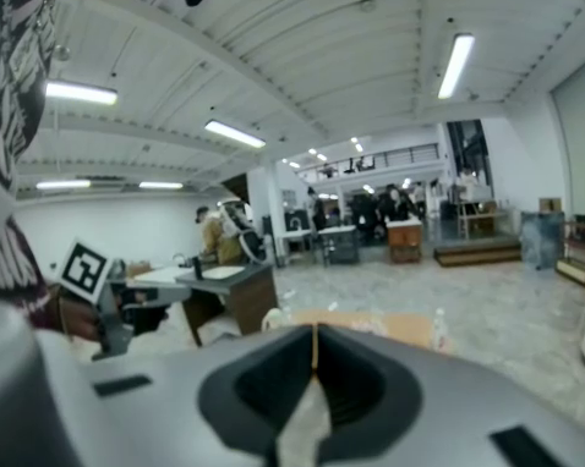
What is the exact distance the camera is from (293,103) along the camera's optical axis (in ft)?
8.186

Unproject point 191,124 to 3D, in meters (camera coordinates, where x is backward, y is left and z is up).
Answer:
(-2.637, 1.692, 1.785)

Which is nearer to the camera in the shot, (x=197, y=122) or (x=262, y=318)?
(x=262, y=318)

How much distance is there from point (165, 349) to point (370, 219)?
13.964 feet

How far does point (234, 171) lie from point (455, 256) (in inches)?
219.55

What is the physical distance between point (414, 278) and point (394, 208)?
74.05 inches

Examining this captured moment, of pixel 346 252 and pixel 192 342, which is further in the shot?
pixel 346 252

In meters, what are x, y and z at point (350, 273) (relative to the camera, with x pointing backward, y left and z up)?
(-3.167, -1.043, -0.723)

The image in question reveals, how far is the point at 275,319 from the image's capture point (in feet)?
2.894

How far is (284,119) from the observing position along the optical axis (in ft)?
9.777

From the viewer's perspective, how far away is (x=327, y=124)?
331.2 centimetres

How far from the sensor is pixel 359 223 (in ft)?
13.267

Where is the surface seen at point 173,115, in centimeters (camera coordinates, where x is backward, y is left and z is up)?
(-228.4, 182.0, 174.8)

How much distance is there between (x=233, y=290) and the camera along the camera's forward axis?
1.164 m

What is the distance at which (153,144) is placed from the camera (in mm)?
2971

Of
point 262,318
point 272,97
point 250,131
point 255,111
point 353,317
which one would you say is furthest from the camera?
point 250,131

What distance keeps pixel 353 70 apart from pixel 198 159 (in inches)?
152.95

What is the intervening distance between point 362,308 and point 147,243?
614.9 centimetres

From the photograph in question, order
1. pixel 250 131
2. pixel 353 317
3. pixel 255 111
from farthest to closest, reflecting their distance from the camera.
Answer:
pixel 250 131 > pixel 255 111 > pixel 353 317

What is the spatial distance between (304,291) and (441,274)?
2.119m

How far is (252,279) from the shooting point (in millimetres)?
1328

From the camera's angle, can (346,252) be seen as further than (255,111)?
Yes

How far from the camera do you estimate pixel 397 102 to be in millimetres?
2457
